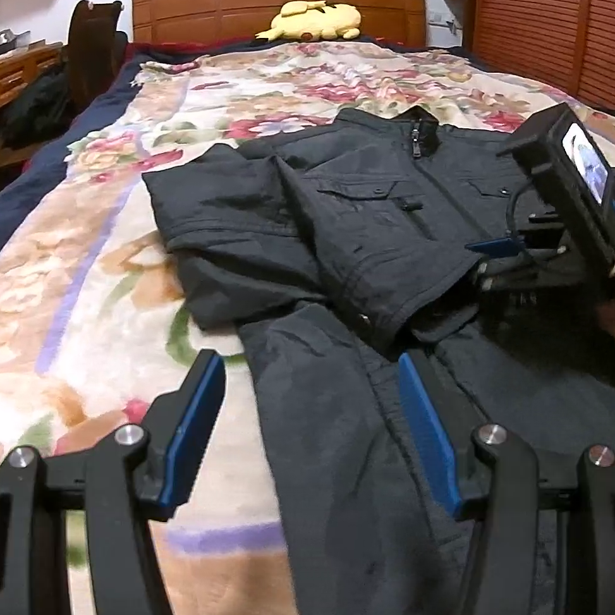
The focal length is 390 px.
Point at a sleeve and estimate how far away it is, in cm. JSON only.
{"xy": [224, 220], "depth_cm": 31.2}
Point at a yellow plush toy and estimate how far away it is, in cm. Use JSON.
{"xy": [301, 20], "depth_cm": 149.4}
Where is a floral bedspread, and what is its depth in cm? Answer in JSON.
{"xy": [76, 328], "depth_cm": 28.4}
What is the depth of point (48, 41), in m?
1.471
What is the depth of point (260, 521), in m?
0.163
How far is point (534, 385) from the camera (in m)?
0.214
